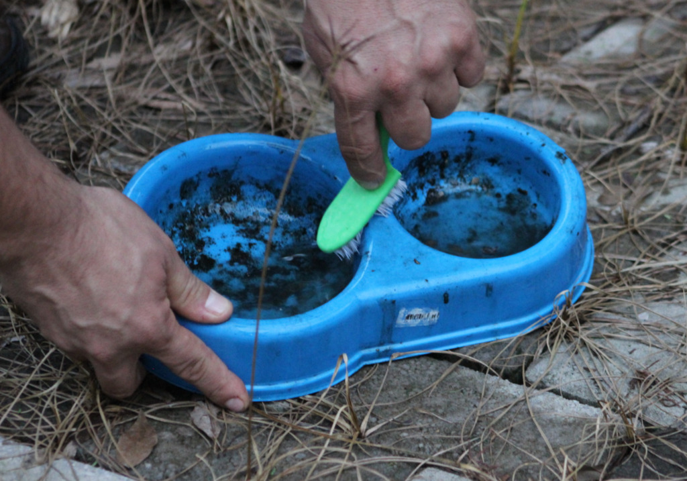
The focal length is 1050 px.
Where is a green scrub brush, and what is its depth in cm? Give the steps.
Pixel: (359, 208)
Edge pixels: (325, 251), (388, 133)
Apparent size = sqrt((388 - 325)**2 + (251 - 133)**2) = 134 px
Real size ~ 7.5 cm
Depth = focal length * real size / apparent size = 1050 * 7.5 / 134 = 58.8 cm
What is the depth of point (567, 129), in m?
0.73
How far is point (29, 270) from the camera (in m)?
0.48
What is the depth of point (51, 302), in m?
0.49
